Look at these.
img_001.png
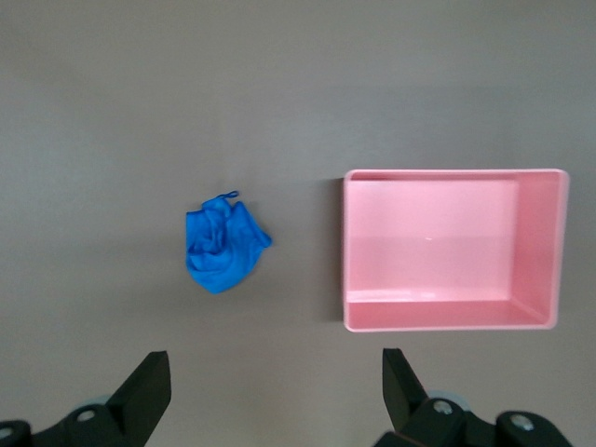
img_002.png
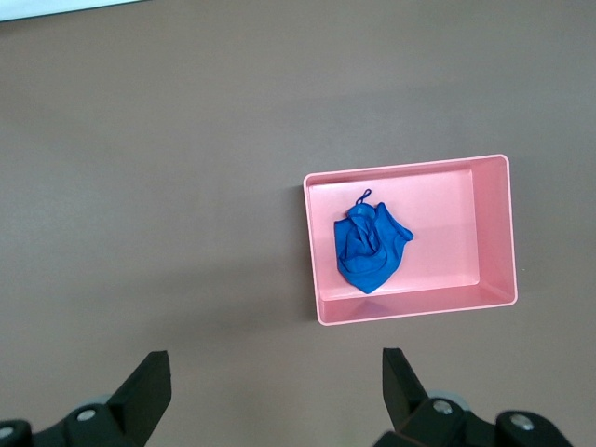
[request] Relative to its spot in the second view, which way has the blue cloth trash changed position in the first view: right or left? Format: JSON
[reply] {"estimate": "left"}
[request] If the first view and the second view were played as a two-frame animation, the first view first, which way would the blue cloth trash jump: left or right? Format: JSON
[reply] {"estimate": "right"}
